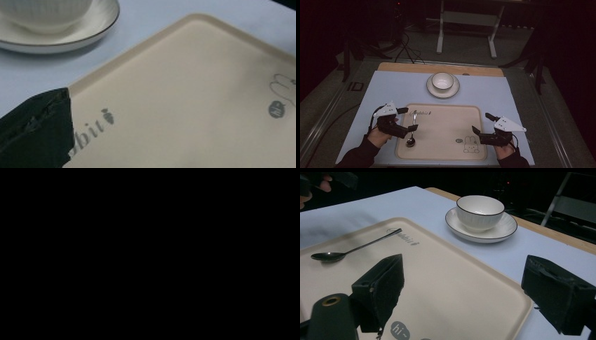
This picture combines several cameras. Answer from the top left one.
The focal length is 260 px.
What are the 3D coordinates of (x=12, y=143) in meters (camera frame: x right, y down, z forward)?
(-0.031, 0.014, 0.062)

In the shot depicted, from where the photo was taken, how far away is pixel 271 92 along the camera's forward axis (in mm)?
306

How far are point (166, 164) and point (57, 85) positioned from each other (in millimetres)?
140

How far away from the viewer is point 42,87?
269 mm

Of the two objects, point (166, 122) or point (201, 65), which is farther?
point (201, 65)

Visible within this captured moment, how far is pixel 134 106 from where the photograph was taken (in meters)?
0.261

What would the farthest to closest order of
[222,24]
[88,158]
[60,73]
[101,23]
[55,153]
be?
[222,24]
[101,23]
[60,73]
[88,158]
[55,153]

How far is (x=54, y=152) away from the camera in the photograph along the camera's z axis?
7.9 cm

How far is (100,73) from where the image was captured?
11.05 inches

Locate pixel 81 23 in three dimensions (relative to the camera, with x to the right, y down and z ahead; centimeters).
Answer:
(-8.7, -8.1, 35.0)

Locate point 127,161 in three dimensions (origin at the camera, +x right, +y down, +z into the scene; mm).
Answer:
(-17, 66, 216)

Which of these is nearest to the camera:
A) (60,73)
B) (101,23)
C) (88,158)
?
(88,158)

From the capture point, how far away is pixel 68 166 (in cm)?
20.7

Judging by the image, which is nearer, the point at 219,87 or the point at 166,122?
the point at 166,122

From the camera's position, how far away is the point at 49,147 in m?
0.077

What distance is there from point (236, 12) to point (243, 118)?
0.259 m

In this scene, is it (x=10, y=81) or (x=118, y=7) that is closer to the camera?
(x=10, y=81)

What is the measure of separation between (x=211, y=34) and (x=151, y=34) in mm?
95

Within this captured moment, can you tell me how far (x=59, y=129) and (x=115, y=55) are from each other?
245 millimetres

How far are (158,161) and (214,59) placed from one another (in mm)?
177

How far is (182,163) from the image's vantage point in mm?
221

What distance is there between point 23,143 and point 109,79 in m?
0.220

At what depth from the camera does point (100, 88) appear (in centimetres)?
27.2
